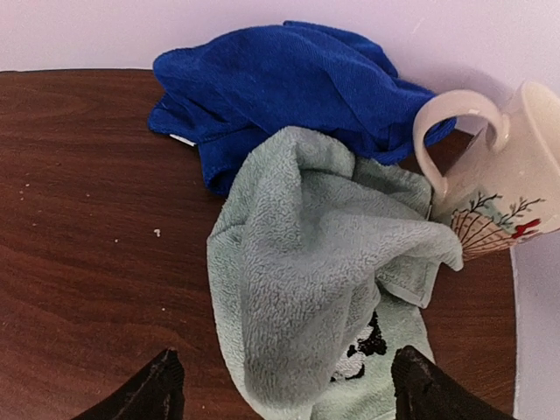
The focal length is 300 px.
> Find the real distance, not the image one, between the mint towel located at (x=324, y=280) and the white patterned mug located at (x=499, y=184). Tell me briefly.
Around 0.118 m.
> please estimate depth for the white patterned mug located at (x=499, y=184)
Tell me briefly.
Depth: 0.140 m.
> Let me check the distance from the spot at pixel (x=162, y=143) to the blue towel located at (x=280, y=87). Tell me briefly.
Close to 0.107 m.
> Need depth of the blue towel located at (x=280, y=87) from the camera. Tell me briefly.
0.189 m from the camera.
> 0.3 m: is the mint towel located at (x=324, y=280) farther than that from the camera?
No
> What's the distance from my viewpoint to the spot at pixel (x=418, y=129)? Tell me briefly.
Around 0.153 m.
